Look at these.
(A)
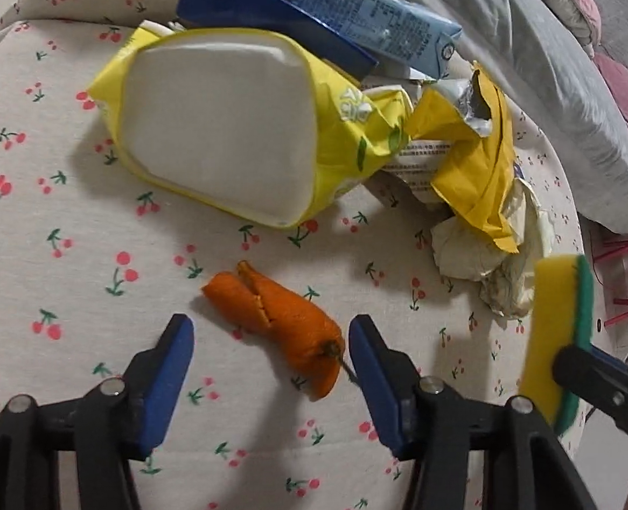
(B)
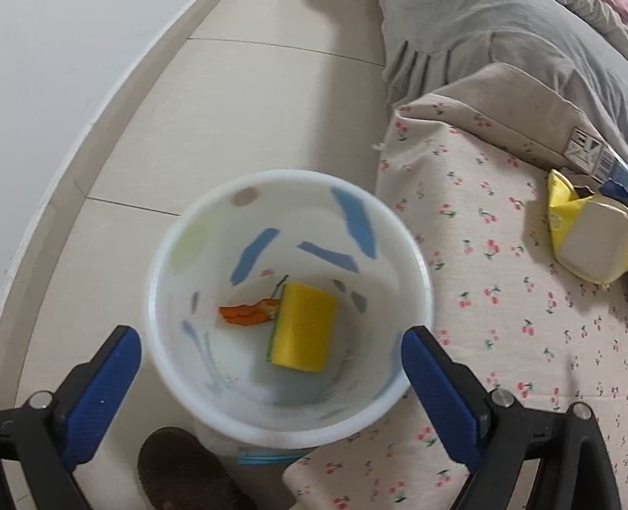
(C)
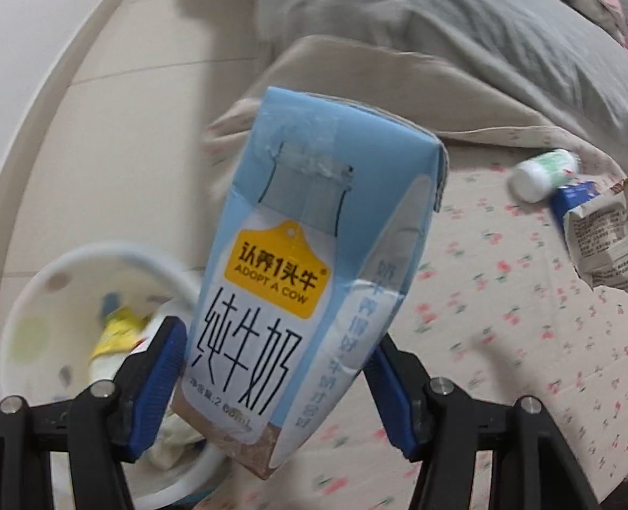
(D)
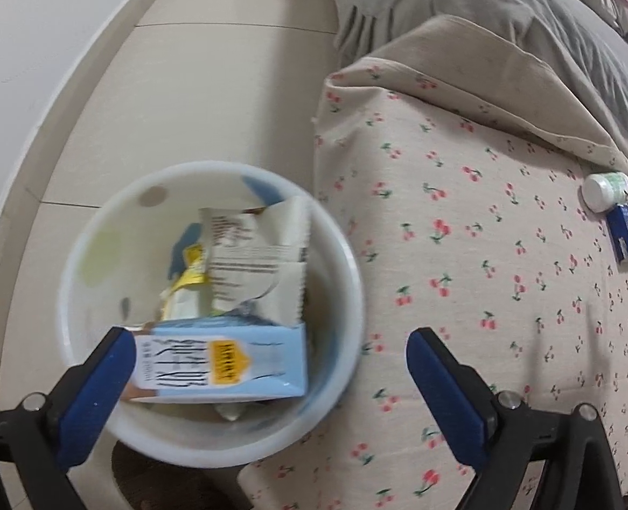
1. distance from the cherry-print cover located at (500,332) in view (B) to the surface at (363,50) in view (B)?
around 90.3 centimeters
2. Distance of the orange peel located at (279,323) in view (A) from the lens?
around 13.0 centimeters
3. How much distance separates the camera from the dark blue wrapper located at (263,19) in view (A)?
around 8.2 centimeters
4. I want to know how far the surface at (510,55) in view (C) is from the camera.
around 22.6 centimeters
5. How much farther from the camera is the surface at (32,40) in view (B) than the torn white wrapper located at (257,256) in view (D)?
6.7 centimeters
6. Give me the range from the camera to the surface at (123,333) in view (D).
around 9.2 centimeters
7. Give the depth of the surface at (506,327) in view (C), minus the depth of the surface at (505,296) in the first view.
3.5 centimeters
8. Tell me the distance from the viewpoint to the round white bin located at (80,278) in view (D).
around 17.0 centimeters
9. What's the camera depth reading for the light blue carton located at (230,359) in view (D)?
around 18.2 centimeters
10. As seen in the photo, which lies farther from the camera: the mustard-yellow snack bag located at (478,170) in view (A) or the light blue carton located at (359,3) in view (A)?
the mustard-yellow snack bag
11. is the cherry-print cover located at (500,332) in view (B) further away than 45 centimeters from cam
no
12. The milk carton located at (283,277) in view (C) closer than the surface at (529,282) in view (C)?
yes
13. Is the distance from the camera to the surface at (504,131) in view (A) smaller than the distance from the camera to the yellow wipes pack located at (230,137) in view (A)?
no
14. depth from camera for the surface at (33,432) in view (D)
around 4.4 centimeters
